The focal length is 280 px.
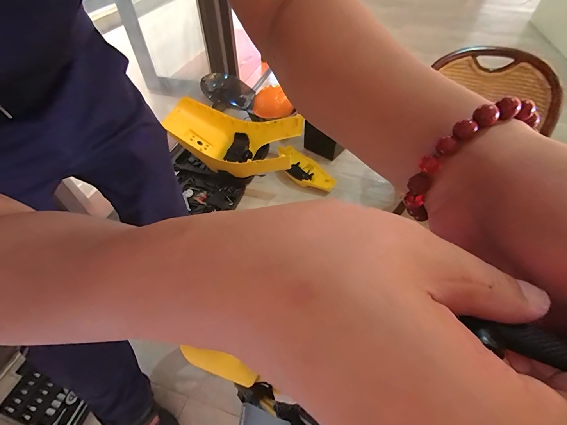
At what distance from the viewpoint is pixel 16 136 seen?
14.59 inches

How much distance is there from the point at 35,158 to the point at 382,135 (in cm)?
47.4

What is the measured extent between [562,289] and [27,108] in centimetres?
55.3

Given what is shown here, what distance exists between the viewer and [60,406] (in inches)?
31.52

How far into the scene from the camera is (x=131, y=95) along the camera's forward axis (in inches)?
20.03

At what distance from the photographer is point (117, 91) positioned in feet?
1.573

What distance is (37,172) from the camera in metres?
0.407

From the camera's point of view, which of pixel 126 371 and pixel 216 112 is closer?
pixel 126 371

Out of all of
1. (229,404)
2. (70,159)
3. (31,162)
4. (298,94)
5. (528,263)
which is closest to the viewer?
(528,263)

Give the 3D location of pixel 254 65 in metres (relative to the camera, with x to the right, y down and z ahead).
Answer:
(-0.250, -1.258, 2.378)

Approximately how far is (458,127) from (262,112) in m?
1.488

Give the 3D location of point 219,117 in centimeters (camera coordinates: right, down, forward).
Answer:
(-32.5, -47.9, 140.2)

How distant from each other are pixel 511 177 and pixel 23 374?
4.220ft

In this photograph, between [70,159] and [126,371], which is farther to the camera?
[126,371]

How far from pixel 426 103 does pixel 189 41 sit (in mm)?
1581

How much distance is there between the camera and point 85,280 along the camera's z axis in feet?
0.451

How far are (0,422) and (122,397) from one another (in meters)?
0.468

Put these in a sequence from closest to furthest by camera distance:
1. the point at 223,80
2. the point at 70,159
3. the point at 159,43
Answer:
the point at 70,159
the point at 159,43
the point at 223,80

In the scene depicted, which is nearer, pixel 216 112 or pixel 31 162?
pixel 31 162

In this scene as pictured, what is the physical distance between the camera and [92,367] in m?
0.635

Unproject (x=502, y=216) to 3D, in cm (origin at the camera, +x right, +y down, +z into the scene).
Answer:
(8.9, 0.2, 11.2)

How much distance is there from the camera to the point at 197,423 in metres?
0.777

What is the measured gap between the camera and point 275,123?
1.359m
